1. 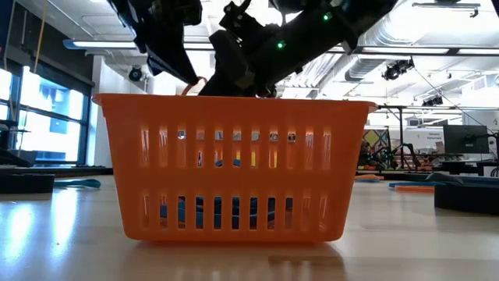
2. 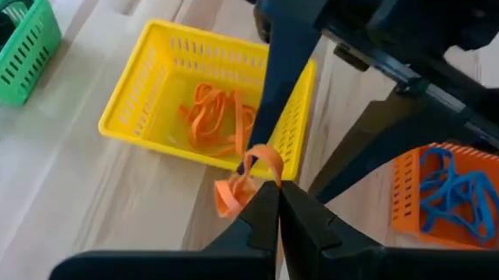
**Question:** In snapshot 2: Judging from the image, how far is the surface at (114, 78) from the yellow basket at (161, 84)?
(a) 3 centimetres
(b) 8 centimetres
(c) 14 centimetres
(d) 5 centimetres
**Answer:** (d) 5 centimetres

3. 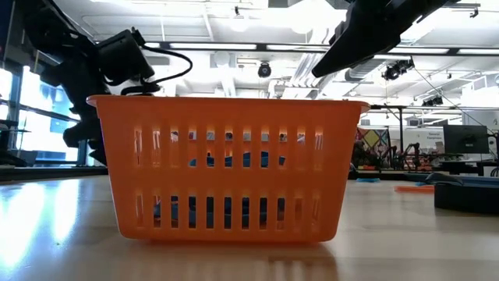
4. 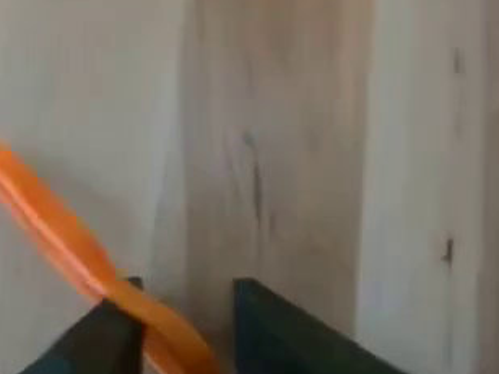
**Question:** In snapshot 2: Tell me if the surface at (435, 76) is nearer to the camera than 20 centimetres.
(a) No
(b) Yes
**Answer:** (b) Yes

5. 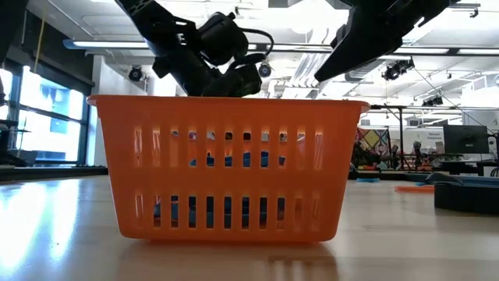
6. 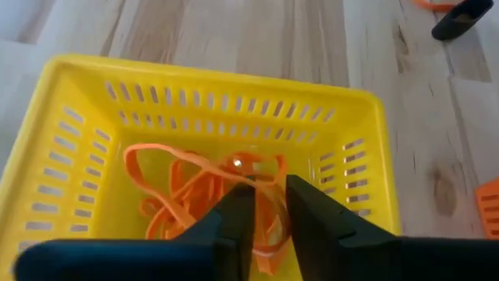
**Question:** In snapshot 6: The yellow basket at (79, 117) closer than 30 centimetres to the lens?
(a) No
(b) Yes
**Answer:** (b) Yes

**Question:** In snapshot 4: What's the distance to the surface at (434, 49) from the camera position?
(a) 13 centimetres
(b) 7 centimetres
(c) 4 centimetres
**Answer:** (a) 13 centimetres

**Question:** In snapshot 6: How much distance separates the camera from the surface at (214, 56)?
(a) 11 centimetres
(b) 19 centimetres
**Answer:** (b) 19 centimetres

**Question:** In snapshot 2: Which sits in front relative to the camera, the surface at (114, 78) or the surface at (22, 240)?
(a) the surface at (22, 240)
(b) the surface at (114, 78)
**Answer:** (a) the surface at (22, 240)

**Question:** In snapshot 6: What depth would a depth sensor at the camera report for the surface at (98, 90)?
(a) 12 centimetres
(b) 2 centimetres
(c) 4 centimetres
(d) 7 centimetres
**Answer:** (a) 12 centimetres

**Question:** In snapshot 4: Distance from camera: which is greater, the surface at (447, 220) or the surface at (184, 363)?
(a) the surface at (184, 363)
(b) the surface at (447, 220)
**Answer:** (b) the surface at (447, 220)

